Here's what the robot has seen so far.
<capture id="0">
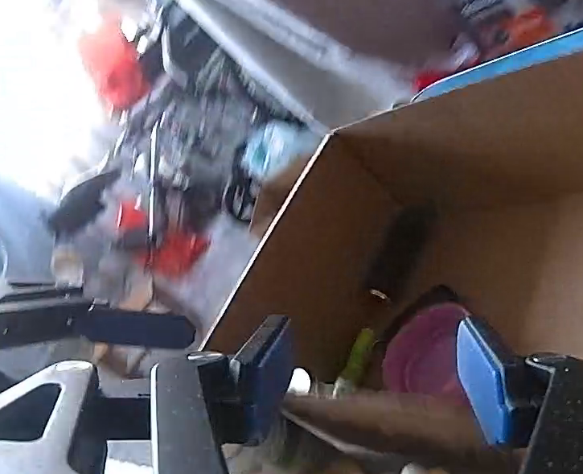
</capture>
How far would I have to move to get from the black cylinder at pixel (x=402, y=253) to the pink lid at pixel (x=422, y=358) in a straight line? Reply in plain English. Just about 0.12 m.
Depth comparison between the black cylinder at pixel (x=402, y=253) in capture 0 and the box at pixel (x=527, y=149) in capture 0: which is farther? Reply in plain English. The farther one is the black cylinder.
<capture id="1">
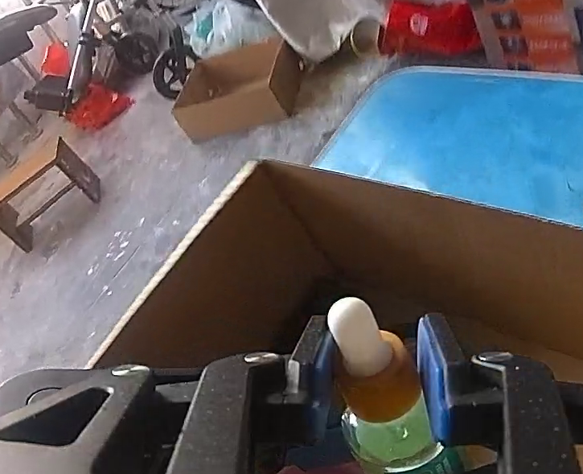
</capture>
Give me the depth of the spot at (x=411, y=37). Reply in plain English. 1.29 m or so.
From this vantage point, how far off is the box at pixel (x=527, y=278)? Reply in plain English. 0.27 m, roughly.
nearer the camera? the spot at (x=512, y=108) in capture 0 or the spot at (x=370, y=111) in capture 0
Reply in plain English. Should be the spot at (x=512, y=108) in capture 0.
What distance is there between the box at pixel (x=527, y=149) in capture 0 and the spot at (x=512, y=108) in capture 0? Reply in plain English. Approximately 0.04 m.
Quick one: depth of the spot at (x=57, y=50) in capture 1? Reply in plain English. Approximately 1.89 m.
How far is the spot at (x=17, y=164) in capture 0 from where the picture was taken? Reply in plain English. 2.32 m from the camera.
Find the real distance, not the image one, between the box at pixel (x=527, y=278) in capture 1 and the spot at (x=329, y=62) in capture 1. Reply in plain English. It comes to 1.34 m.
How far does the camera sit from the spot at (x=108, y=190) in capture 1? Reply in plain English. Roughly 1.68 m from the viewpoint.
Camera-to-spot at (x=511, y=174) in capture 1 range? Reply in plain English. It's about 0.42 m away.
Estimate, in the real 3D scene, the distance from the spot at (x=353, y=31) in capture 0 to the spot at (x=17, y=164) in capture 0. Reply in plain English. Approximately 1.59 m.
